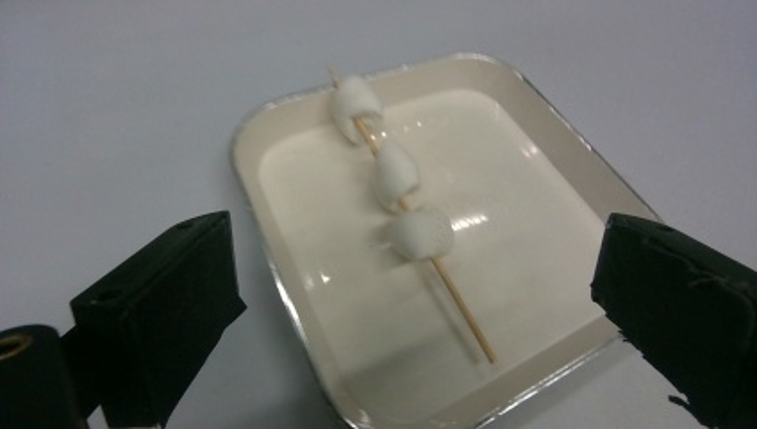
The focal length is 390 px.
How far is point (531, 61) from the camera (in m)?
0.24
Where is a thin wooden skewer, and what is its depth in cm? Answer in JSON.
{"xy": [363, 129], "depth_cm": 18.2}
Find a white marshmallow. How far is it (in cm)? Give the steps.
Position in the image: (356, 102)
Endpoints: (337, 87), (373, 129)
Span in pixels = √((373 − 337)² + (129 − 87)²) = 55 px
Real span ≈ 2.6 cm
Depth = focal length × real span / span in pixels = 390 × 2.6 / 55 = 18.4 cm
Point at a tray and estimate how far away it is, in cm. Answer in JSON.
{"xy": [527, 190], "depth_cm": 18.5}
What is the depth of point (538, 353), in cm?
14.6
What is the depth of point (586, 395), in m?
0.14
